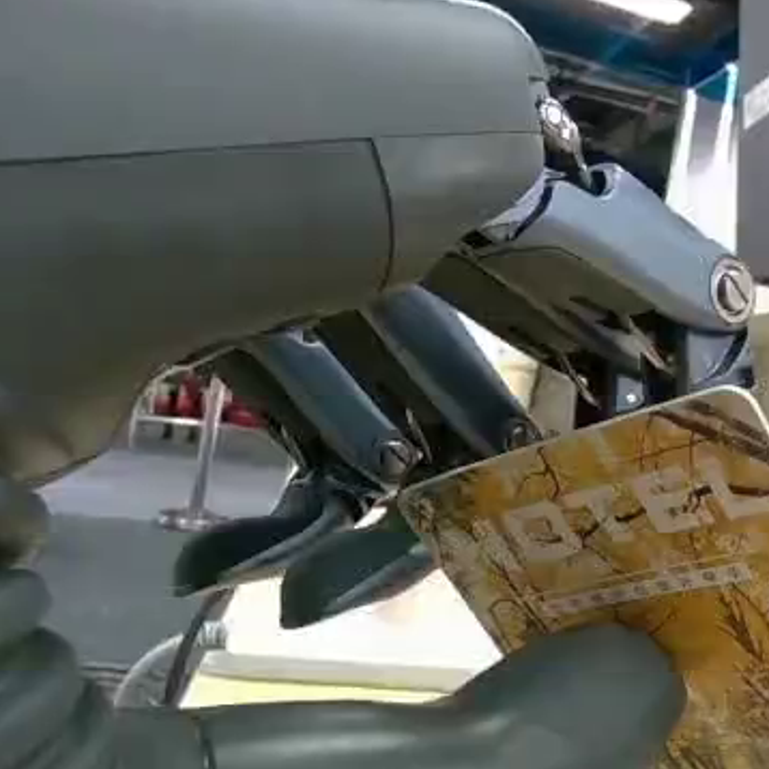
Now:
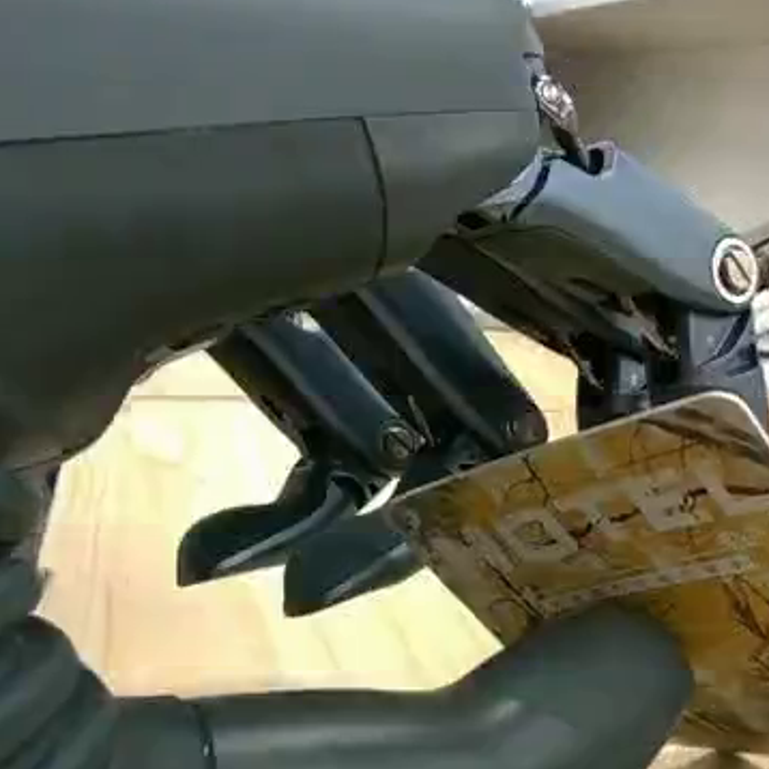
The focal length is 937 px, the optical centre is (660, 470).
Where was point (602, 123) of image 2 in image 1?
hidden
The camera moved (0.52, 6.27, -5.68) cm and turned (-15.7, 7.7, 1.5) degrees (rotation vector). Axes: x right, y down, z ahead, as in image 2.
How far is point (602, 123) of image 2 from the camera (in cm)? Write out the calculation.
Match in image 1: hidden, so can't triangulate
Depth: about 138.6 cm
